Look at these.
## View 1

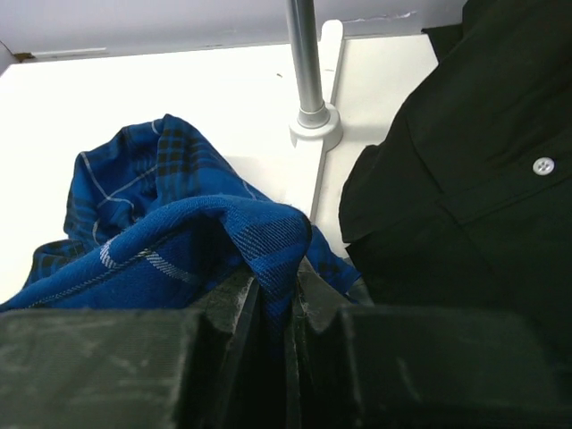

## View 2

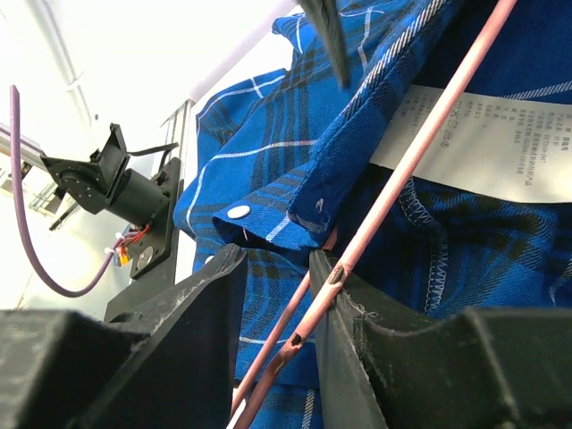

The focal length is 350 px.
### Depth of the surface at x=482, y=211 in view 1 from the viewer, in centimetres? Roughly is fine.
24 cm

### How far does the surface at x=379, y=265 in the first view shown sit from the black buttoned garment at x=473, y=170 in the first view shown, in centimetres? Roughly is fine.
10 cm

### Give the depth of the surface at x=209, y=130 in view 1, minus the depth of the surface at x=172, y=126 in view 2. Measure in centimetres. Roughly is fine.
-22 cm

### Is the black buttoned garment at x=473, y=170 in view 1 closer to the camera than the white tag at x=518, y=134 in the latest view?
No

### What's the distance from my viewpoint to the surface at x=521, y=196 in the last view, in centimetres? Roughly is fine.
12 cm

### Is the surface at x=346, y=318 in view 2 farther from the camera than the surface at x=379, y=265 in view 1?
No

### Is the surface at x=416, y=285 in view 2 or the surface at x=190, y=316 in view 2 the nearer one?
The surface at x=190, y=316 in view 2

